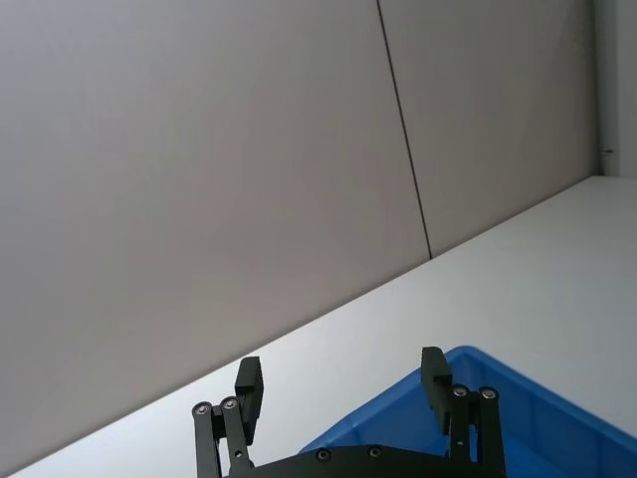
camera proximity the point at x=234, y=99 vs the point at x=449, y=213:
the point at x=234, y=99
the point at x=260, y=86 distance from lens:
0.487 m
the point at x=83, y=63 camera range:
0.406 m
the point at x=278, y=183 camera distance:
0.521 m
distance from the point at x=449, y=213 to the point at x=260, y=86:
0.371 m
